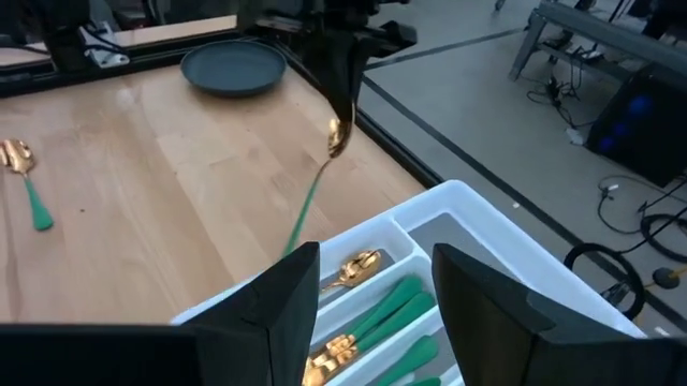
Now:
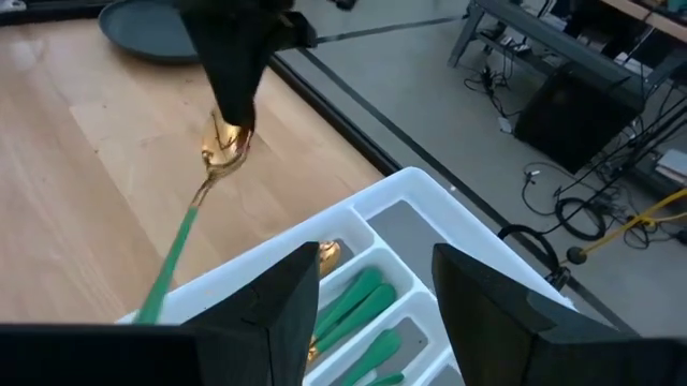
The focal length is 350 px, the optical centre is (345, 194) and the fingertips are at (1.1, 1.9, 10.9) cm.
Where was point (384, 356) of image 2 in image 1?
[423, 360]
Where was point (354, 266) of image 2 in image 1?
[394, 273]
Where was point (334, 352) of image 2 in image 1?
[373, 352]
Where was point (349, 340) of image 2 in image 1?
[388, 342]
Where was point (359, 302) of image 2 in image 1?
[398, 308]
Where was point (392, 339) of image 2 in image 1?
[431, 344]
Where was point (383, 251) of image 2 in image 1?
[422, 259]
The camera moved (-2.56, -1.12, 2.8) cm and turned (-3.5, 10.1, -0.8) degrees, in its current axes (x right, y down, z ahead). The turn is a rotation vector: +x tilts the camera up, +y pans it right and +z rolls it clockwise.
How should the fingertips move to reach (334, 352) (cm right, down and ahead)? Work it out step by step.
In image 1: (373, 352)
Lens distortion: small
With the camera's turn undone = (373, 352) rotated by (3.5, -10.1, 0.8) degrees = (309, 327)
Shift in x = 309 - 334 = -25 px
Pixels from centre = 309 - 345 = -36 px
Depth = (focal length * move right - pixels from centre * move ahead) / shift = (350 * (-2.56) - (-36) * 2.8) / (-25) = (-896 - (-100.8)) / (-25) = -795.2 / (-25) = 31.8 cm
Right of the camera = (x - centre x) * depth / focal length = (334 - 345) * 31.8 / 350 = -1.0 cm
Down from the camera = (y - centre y) * depth / focal length = (352 - 194) * 31.8 / 350 = 14.4 cm
From the fingertips = (right, down, depth) - fingertips = (-1.0, 14.4, 31.8) - (1.1, 1.9, 10.9) = (-2.1, 12.5, 20.9) cm
Between the fingers? no
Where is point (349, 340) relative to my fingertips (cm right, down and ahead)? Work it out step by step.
In image 1: (388, 342)
Lens distortion: small
With the camera's turn undone = (388, 342) rotated by (3.5, -10.1, 0.8) degrees = (324, 317)
Shift in x = 324 - 349 = -25 px
Pixels from centre = 324 - 345 = -21 px
Depth = (focal length * move right - pixels from centre * move ahead) / shift = (350 * (-2.56) - (-21) * 2.8) / (-25) = (-896 - (-58.8)) / (-25) = -837.2 / (-25) = 33.5 cm
Right of the camera = (x - centre x) * depth / focal length = (349 - 345) * 33.5 / 350 = 0.4 cm
Down from the camera = (y - centre y) * depth / focal length = (340 - 194) * 33.5 / 350 = 14.0 cm
From the fingertips = (right, down, depth) - fingertips = (0.4, 14.0, 33.5) - (1.1, 1.9, 10.9) = (-0.7, 12.1, 22.6) cm
Between the fingers? no
